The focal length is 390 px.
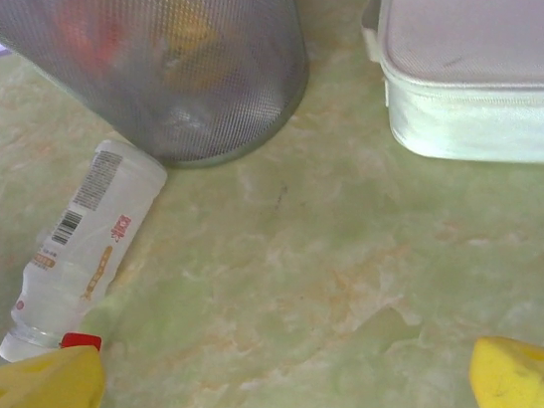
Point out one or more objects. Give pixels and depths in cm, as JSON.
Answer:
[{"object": "white rounded-square lidded box", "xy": [494, 69], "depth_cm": 23.8}, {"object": "white printed label", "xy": [91, 232], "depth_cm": 32.3}]

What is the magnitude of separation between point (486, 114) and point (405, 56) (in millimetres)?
67

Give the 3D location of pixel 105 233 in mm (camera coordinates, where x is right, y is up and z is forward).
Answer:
(-141, -25, 329)

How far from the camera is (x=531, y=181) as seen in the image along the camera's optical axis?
0.295 m

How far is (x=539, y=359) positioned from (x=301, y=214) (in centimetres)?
26.6

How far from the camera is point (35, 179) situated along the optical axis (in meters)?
0.454

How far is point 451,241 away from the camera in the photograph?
0.295 meters

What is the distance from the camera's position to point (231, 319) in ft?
1.047

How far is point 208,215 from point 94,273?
0.357 feet

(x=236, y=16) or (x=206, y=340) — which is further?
(x=206, y=340)

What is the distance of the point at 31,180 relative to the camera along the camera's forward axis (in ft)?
1.494

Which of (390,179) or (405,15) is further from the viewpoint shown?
(390,179)

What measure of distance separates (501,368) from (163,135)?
32.7 centimetres

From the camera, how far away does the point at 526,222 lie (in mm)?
285

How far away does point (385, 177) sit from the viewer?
0.331 m

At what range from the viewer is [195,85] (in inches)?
11.76

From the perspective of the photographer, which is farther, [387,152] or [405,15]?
[387,152]

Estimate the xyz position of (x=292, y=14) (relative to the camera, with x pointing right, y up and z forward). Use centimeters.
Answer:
(1.8, 16.7, 34.2)
